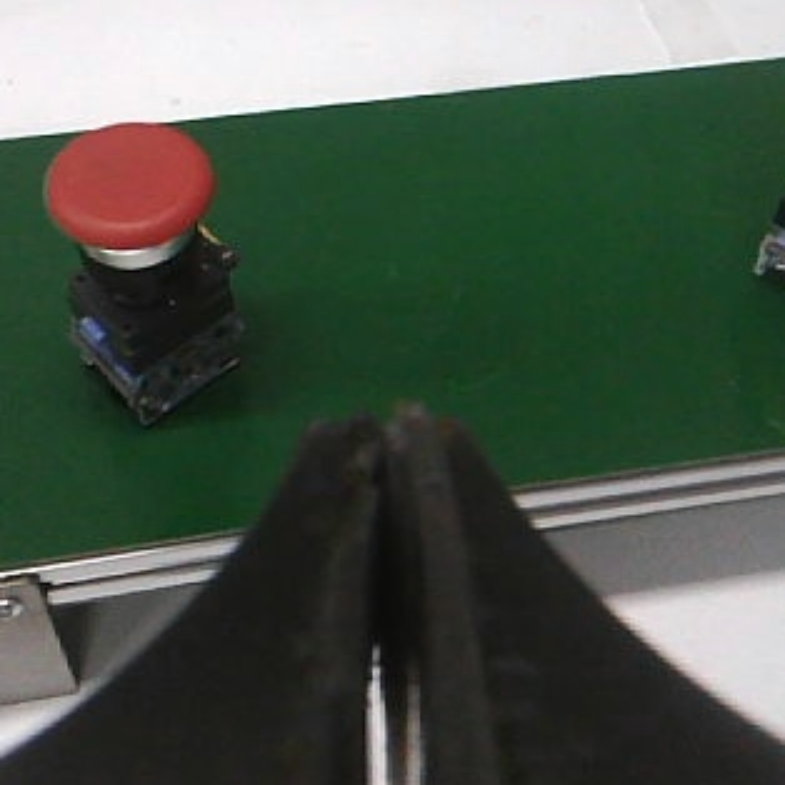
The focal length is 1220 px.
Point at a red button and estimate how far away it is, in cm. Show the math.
Location: (126, 186)
Edge pixels: (48, 186), (213, 186)
Size in the image = 213 - 48 = 165 px
Physical size ≈ 3.7 cm
Distance = focal length · physical size / size in the image = 1220 · 3.7 / 165 = 27.4 cm
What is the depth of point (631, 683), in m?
0.073
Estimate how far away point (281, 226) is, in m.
0.368
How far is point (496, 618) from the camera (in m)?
0.080
